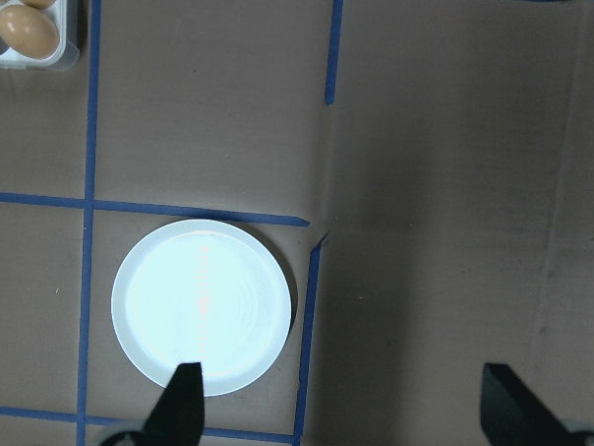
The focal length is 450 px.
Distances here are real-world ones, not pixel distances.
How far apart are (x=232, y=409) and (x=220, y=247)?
0.177m

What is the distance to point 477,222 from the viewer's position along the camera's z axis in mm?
462

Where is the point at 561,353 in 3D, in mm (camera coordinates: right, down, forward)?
(275, 136, 472)

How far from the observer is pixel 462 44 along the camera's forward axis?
17.60 inches

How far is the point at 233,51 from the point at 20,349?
0.389m

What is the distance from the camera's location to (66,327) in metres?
0.486

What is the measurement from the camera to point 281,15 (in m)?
0.450

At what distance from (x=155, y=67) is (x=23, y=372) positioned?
35.7 centimetres

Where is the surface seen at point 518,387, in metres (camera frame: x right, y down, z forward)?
(0.060, 0.044, 0.122)

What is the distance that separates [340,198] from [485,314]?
0.631 ft

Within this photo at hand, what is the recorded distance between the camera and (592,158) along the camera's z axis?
17.83 inches

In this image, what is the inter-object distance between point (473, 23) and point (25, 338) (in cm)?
56.6

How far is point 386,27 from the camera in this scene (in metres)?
0.448

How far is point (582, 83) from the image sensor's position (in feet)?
1.466

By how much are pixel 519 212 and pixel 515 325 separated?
4.63 inches

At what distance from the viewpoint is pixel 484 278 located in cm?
46.7

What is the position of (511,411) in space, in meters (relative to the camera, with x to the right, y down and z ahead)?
(0.056, 0.049, 0.117)

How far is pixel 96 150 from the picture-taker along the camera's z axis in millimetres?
468
